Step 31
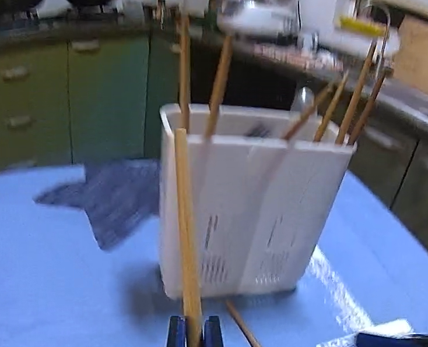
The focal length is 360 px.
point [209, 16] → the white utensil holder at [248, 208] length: 68.7 in
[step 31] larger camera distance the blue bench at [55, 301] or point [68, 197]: point [68, 197]
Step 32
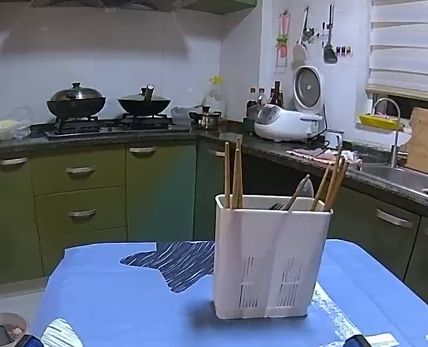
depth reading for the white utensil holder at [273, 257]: 17.2 in
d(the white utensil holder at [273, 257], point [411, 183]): 37.2 in
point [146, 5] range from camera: 82.8 in
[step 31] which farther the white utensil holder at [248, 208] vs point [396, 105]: point [396, 105]
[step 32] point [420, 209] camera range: 34.8 in
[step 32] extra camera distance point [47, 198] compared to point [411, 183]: 18.2 in
